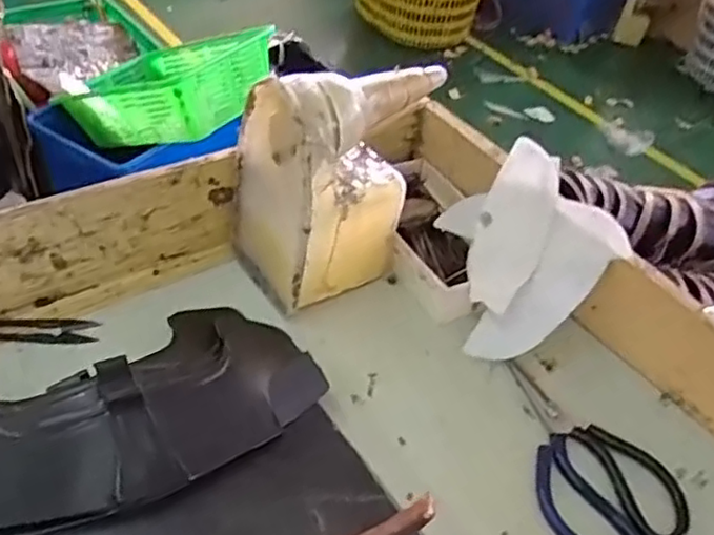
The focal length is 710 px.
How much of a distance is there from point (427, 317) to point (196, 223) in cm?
23.8

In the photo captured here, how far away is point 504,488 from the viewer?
0.53 meters

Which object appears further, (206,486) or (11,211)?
(11,211)

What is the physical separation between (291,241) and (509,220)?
0.686 feet

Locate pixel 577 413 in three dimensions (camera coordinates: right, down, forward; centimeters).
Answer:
(19.0, 12.6, 62.1)

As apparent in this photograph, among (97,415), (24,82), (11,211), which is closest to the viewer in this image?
(97,415)

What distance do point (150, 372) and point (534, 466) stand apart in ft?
0.99

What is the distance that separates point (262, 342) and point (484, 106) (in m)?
2.14

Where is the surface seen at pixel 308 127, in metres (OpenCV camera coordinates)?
(-0.037, -0.108, 0.543)

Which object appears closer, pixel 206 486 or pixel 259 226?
pixel 206 486

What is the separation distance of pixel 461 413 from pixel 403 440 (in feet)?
0.18

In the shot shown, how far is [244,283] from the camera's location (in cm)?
67.0

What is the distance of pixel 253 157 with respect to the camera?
0.62m

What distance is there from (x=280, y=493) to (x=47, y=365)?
237mm

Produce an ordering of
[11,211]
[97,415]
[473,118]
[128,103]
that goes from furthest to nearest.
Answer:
1. [473,118]
2. [128,103]
3. [11,211]
4. [97,415]

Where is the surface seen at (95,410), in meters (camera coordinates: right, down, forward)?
(-0.180, 0.098, 0.474)

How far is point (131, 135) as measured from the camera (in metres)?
1.35

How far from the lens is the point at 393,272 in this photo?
69.2 cm

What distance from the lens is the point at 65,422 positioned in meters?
0.47

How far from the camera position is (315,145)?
0.55 meters

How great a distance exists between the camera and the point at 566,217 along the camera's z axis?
2.121 feet

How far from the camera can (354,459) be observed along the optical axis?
50.4 cm
